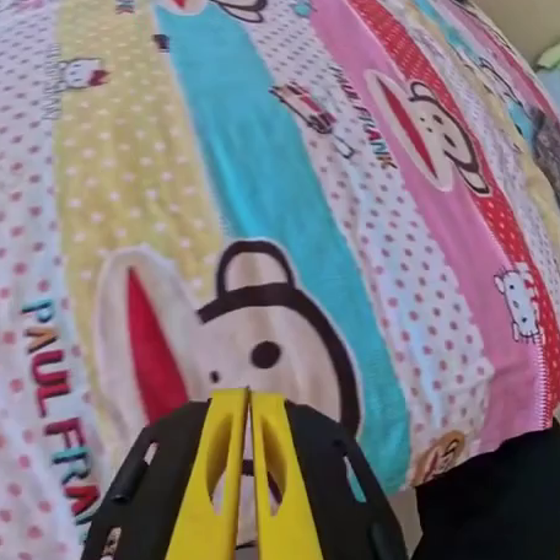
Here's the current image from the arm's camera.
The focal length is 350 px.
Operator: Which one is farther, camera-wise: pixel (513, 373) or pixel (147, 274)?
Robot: Pixel (513, 373)
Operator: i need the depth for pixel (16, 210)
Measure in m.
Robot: 0.206 meters
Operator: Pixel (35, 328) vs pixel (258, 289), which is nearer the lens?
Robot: Pixel (35, 328)
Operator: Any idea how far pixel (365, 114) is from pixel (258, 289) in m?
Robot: 0.289 meters
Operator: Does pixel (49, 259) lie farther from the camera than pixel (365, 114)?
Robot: No
